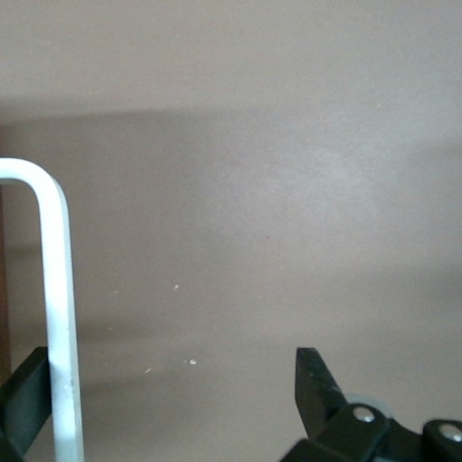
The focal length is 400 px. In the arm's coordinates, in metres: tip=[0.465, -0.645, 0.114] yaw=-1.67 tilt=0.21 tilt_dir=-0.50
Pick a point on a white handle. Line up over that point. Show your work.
White handle: pixel (61, 308)
Going straight down, the gripper lands at: (176, 323)
Offset right in the image ≈ -0.041 m
Offset up in the image ≈ 0.029 m
Image right, in the arm's axes = (cos(yaw), sin(yaw)) = (cos(-1.67), sin(-1.67)) = (-0.099, -0.995)
Image up, in the arm's axes = (-sin(yaw), cos(yaw)) = (0.995, -0.099)
Move = offset right * image right + offset up * image up = -0.041 * (-0.099, -0.995) + 0.029 * (0.995, -0.099) = (0.033, 0.038) m
Goal = tip + move = (0.465, -0.645) + (0.033, 0.038) = (0.498, -0.607) m
Length of the move = sqrt(0.033^2 + 0.038^2) = 0.050 m
Lined up to begin with (within 0.02 m)? 0.050 >= 0.02, so no
